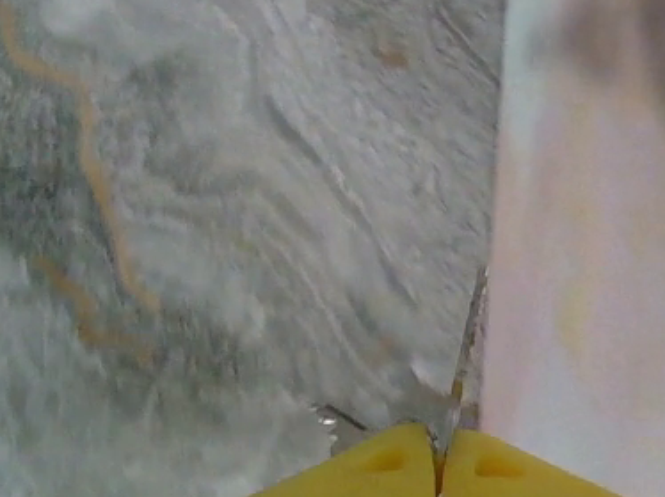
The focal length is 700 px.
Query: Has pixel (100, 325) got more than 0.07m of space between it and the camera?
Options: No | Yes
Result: Yes
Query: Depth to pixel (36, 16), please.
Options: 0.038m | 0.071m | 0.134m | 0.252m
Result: 0.134m
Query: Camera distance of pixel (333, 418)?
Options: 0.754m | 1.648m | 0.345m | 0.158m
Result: 0.158m
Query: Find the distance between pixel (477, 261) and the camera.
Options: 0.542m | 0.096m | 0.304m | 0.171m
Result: 0.171m
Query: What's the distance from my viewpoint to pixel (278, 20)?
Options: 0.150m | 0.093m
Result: 0.150m
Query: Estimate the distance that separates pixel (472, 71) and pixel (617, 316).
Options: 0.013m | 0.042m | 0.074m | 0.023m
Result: 0.074m
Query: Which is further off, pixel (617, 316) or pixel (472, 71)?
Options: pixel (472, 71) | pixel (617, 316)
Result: pixel (472, 71)
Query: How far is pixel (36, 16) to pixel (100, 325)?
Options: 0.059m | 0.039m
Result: 0.059m
